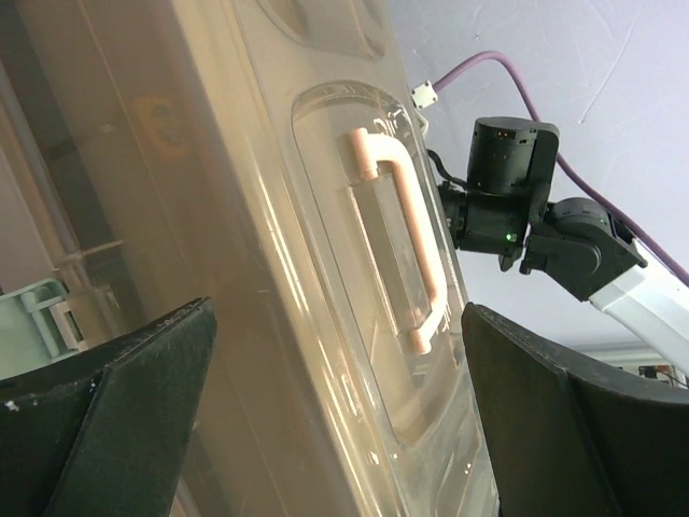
gripper lateral delta to the pale pink handle at (371, 148) (mm; count right as positive):
16
the pale pink handle at (371, 148) distance from lens (mm):
216
